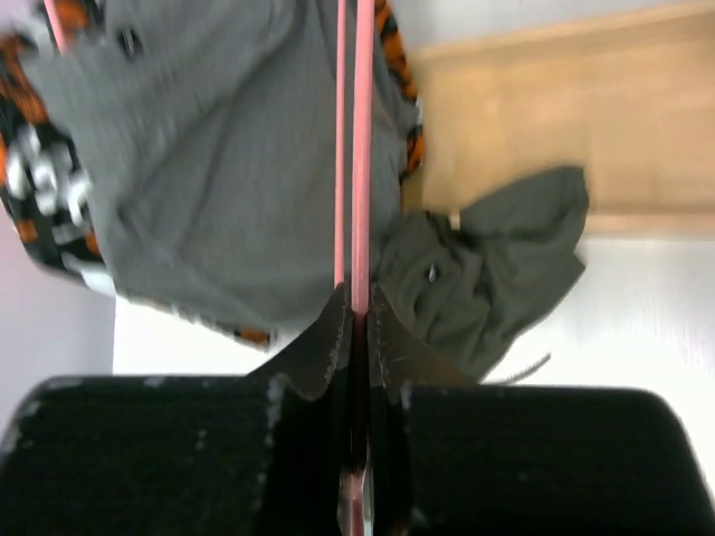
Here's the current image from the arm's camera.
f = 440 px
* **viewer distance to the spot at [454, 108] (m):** 0.608
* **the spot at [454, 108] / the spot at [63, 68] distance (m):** 0.490
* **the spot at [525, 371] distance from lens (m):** 0.517
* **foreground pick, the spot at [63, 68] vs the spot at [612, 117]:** spot at [63, 68]
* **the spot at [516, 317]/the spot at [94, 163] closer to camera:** spot at [94, 163]
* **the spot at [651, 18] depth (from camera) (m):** 0.480
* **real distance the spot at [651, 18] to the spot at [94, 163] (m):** 0.585
